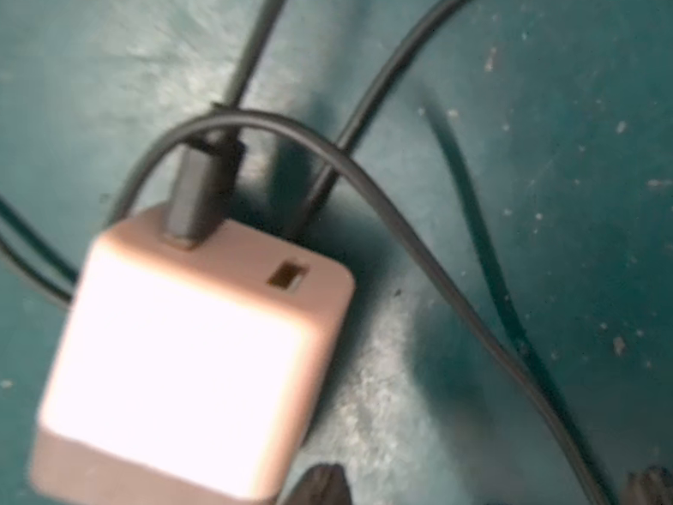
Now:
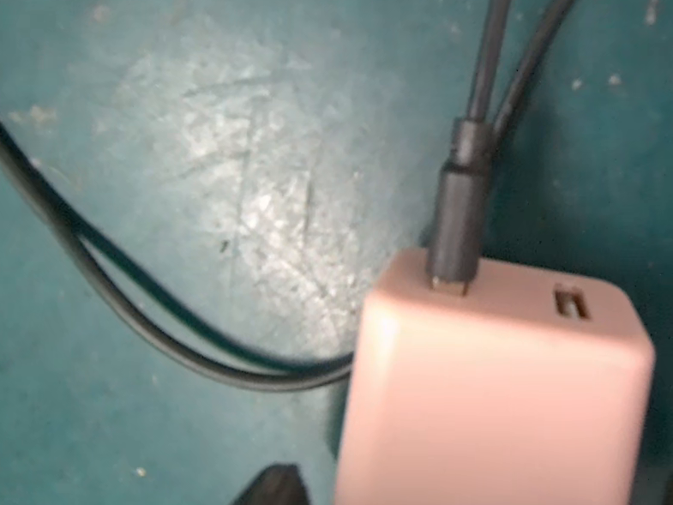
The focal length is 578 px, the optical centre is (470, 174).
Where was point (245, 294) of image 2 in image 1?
hidden
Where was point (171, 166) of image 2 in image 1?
[64, 120]
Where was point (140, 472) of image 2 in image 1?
[6, 385]
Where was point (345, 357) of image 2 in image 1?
hidden
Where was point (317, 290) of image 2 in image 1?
hidden
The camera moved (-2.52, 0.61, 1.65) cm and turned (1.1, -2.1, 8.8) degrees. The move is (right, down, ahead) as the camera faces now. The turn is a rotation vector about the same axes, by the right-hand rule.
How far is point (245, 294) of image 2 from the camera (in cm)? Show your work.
Same point in image 1: hidden, so can't triangulate
Depth by eye ≈ 10.8 cm
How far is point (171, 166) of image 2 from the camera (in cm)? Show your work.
Same point in image 1: (64, 120)
Lens distortion: small
With the camera's turn undone = (64, 120) rotated by (-1.1, 2.1, -8.8) degrees = (92, 192)
Parallax in x = 92 - 171 = -79 px
Pixels from centre = 92 - 470 = -378 px
Depth = (focal length * move right - pixels from centre * move ahead) / parallax = (578 * (-2.52) - (-378) * 1.65) / (-79) = (-1456.56 - (-623.7)) / (-79) = -832.86 / (-79) = 10.5 cm
